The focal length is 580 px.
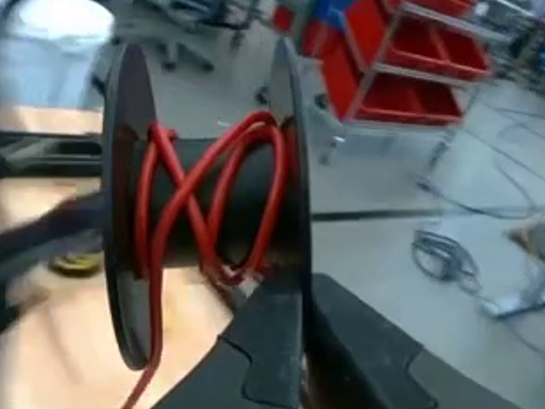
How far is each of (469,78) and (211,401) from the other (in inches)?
148.17

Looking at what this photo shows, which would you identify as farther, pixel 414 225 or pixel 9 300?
pixel 414 225

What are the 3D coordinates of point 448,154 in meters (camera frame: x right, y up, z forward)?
(1.225, 0.347, 4.055)

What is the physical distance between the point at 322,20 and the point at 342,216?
4.335 feet

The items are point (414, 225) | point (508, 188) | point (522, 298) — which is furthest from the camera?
point (508, 188)

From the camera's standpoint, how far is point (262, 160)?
0.394 ft

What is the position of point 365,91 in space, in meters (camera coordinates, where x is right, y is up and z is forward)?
(0.509, 0.626, 3.185)

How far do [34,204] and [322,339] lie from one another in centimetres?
59.9

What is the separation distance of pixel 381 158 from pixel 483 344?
1589 mm

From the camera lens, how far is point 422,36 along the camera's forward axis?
3202 millimetres

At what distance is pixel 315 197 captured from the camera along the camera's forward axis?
2771 millimetres

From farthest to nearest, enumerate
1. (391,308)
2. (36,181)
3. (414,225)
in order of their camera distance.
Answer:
(414,225), (391,308), (36,181)

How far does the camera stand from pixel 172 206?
0.112m

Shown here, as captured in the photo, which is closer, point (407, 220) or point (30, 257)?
point (30, 257)

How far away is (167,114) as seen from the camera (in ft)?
9.793

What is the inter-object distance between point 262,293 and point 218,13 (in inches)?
157.56

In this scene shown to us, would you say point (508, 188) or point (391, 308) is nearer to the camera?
point (391, 308)

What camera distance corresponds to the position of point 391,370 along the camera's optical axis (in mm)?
69

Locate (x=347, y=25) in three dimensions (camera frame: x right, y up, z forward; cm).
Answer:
(41.4, 99.3, 319.0)

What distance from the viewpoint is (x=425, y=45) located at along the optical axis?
323.7 centimetres

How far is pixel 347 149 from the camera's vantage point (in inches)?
137.59

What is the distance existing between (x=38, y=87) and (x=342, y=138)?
1965mm

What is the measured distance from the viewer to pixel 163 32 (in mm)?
3740
